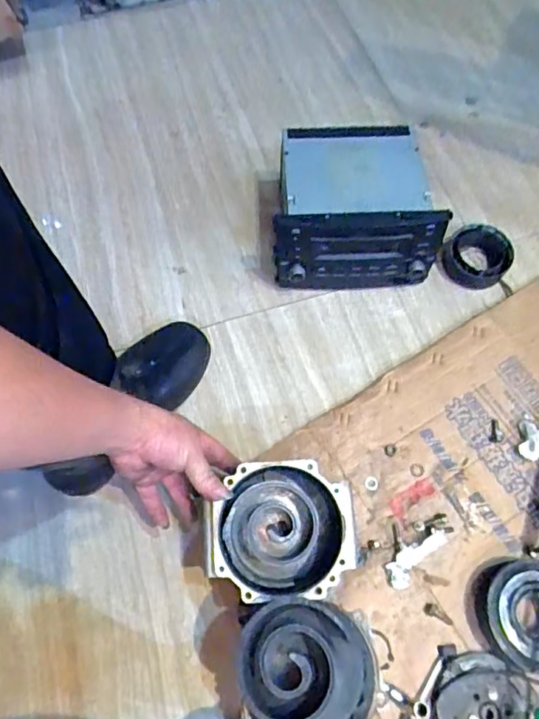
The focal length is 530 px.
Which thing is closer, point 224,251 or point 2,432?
point 2,432

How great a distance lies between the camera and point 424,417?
0.660m

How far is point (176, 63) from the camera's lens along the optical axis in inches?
38.99

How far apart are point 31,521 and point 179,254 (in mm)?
401

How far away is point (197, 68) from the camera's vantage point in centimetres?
99.2

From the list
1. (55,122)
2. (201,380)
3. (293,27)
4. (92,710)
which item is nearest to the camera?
(92,710)

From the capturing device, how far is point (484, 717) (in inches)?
20.39

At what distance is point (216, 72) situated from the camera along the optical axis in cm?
98.5

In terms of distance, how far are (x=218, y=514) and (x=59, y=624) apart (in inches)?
9.17

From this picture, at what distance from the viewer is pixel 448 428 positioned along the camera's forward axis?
0.653 metres

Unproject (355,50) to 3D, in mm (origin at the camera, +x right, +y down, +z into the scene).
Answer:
(164, -590, 1020)

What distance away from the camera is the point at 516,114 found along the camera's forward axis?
0.946 m

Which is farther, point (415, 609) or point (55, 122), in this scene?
point (55, 122)

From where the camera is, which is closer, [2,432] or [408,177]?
[2,432]

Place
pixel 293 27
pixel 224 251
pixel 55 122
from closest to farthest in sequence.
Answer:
1. pixel 224 251
2. pixel 55 122
3. pixel 293 27

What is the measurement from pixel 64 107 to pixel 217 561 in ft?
2.635

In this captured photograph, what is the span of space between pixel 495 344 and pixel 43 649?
641 millimetres

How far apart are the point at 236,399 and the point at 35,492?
10.24 inches

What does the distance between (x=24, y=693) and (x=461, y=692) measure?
44.0 cm

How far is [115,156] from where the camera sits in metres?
0.796

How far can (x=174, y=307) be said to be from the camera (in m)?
0.737

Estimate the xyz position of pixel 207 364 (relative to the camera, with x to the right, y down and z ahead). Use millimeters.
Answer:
(-78, 6, 671)

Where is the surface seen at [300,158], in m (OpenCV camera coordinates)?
(0.042, -0.270, 0.716)
